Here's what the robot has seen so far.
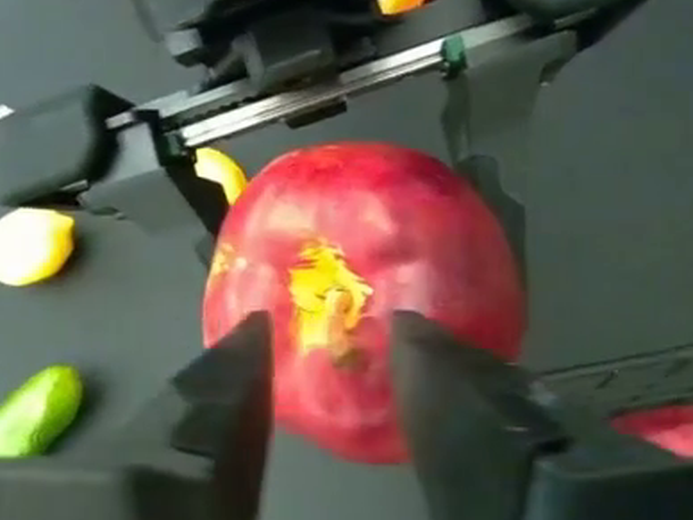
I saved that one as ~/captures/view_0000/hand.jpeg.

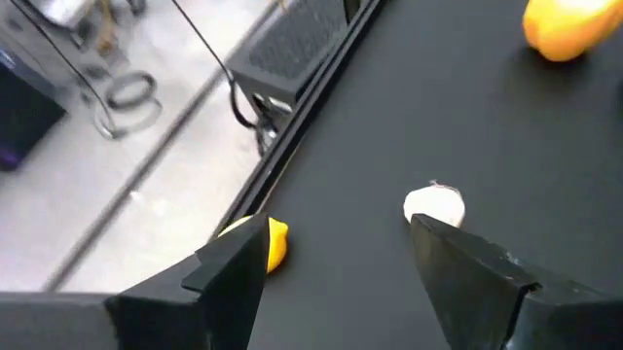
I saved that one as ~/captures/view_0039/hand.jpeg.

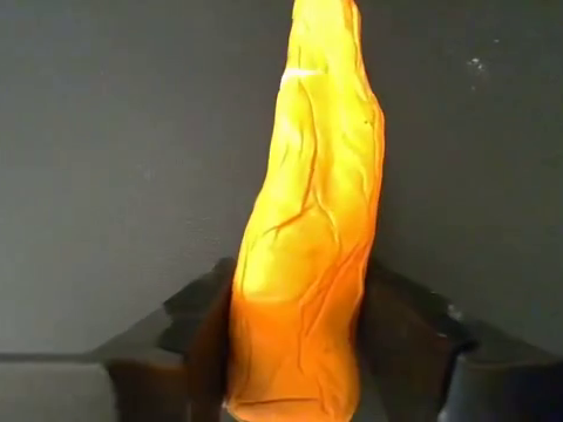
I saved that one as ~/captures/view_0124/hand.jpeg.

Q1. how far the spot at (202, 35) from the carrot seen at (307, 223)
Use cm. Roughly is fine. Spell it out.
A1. eight centimetres

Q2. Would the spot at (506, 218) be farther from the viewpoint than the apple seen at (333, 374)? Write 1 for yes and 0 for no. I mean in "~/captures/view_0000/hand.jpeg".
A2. 1

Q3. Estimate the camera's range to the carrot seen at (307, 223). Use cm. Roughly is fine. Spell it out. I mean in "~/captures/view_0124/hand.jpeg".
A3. nine centimetres

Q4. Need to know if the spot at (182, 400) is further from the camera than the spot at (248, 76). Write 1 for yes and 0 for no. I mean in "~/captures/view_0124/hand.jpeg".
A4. 0

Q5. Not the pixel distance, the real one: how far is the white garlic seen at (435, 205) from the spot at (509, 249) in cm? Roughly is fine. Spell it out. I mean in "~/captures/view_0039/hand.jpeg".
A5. eight centimetres

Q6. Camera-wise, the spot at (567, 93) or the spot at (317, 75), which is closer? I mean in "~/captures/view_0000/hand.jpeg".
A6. the spot at (317, 75)

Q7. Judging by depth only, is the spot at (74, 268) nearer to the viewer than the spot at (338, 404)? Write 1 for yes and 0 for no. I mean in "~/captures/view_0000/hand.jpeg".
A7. 0

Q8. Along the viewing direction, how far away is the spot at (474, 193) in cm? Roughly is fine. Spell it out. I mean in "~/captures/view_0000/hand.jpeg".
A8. fifteen centimetres

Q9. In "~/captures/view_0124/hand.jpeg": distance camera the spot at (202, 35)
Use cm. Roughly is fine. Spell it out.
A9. twelve centimetres

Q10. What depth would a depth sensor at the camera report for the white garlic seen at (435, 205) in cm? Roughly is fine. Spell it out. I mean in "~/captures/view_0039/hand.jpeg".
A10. twenty-five centimetres

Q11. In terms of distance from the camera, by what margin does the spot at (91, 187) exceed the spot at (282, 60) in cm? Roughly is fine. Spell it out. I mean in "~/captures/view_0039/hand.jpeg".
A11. seventy-six centimetres

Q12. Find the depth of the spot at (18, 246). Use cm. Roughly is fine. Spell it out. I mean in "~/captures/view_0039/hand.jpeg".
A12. one hundred fifty-three centimetres

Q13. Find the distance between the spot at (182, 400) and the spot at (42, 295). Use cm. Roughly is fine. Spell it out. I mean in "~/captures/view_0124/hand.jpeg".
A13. eight centimetres

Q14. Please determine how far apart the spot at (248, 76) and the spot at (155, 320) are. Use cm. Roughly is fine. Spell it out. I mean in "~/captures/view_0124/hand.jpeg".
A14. eight centimetres

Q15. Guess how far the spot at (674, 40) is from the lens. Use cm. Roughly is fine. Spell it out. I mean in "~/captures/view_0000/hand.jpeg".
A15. forty centimetres

